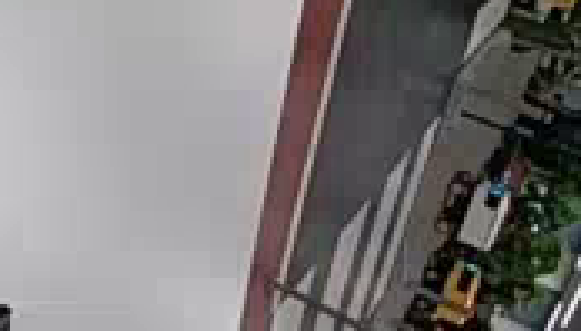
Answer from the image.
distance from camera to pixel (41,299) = 1.5 feet
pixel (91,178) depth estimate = 1.5 feet
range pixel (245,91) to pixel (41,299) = 0.7 feet
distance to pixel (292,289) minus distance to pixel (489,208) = -12.5 feet
